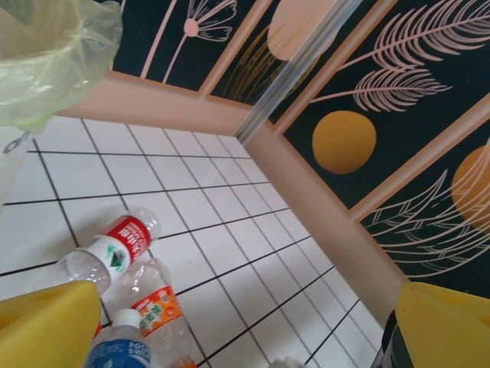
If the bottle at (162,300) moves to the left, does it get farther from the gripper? Yes.
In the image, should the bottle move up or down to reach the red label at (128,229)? up
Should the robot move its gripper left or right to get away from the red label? right
